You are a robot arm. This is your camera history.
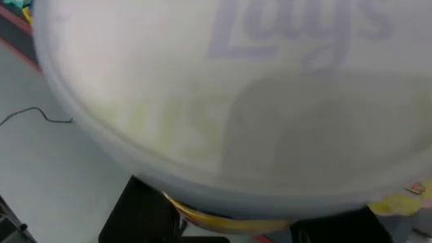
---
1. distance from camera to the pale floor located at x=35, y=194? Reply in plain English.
The pale floor located at x=35, y=194 sits 1.20 meters from the camera.
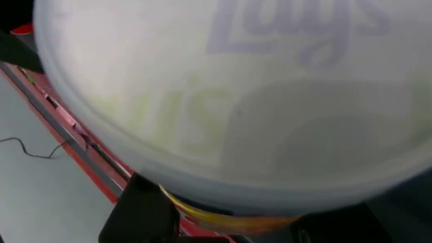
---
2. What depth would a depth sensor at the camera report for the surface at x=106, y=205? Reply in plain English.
The distance from the camera to the surface at x=106, y=205 comes out to 1.15 meters.
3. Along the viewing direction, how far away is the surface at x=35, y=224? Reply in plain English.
From the look of it, the surface at x=35, y=224 is 1.13 meters from the camera.
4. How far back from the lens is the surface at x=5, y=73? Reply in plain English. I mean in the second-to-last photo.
The depth of the surface at x=5, y=73 is 1.49 meters.
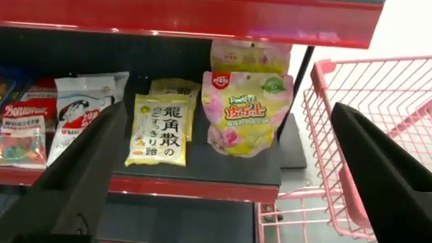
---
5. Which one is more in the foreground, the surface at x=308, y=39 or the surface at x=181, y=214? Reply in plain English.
Weighing the surface at x=308, y=39 against the surface at x=181, y=214 for camera distance, the nearer is the surface at x=308, y=39.
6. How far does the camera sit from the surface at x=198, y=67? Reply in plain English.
Seen from the camera, the surface at x=198, y=67 lies at a depth of 0.70 meters.
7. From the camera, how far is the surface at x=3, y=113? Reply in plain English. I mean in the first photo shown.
In camera coordinates, the surface at x=3, y=113 has a depth of 1.39 meters.
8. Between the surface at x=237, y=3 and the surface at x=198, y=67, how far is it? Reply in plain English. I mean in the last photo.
Measured in 3D, the distance from the surface at x=198, y=67 to the surface at x=237, y=3 is 0.46 meters.
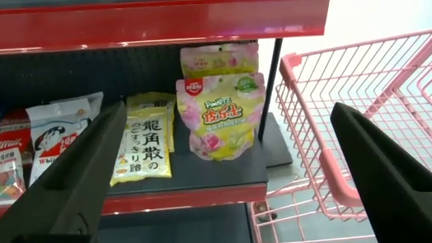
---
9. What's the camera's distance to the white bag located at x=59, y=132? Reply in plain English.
The camera is separated from the white bag located at x=59, y=132 by 0.60 meters.
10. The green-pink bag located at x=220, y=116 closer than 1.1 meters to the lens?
yes
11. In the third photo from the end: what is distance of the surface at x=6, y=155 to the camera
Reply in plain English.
From the lens, the surface at x=6, y=155 is about 1.32 meters away.
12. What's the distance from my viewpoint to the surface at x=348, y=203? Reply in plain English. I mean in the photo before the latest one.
The distance between the lens and the surface at x=348, y=203 is 0.34 meters.
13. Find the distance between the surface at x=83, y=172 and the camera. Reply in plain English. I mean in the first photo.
Relative to the camera, the surface at x=83, y=172 sits at a depth of 1.23 meters.
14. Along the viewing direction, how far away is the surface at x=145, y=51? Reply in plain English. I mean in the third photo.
Seen from the camera, the surface at x=145, y=51 lies at a depth of 0.67 meters.
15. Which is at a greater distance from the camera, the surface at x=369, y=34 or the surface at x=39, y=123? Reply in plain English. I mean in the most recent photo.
Out of the surface at x=369, y=34 and the surface at x=39, y=123, the one further from the camera is the surface at x=369, y=34.
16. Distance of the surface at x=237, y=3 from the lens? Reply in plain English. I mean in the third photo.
The camera is separated from the surface at x=237, y=3 by 0.24 meters.
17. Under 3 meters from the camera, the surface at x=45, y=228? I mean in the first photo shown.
yes
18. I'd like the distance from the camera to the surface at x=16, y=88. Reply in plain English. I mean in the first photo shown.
The image puts the surface at x=16, y=88 at a depth of 1.46 meters.
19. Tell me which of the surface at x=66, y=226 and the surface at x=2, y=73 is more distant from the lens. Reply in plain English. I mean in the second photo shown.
Of the surface at x=66, y=226 and the surface at x=2, y=73, the camera is farther from the surface at x=2, y=73.
